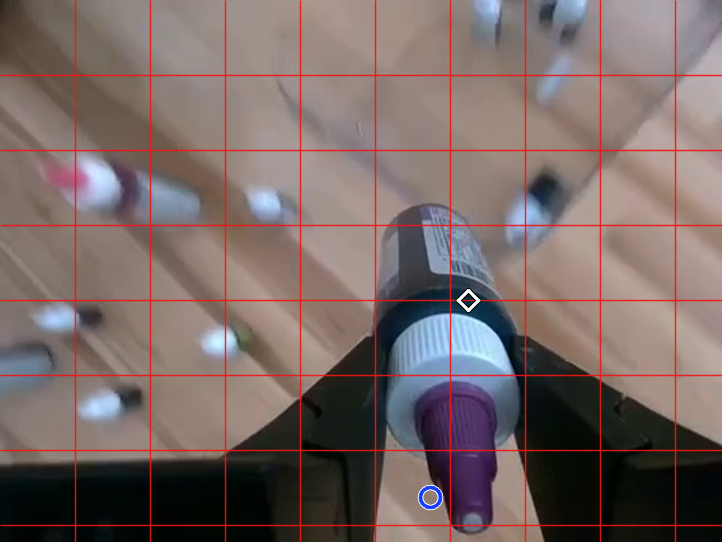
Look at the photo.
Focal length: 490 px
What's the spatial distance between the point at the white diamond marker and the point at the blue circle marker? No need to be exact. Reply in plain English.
Straight line: 270 mm.

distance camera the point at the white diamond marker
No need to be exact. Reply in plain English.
The depth is 104 mm.

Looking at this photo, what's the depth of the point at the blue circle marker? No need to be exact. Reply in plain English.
The depth is 329 mm.

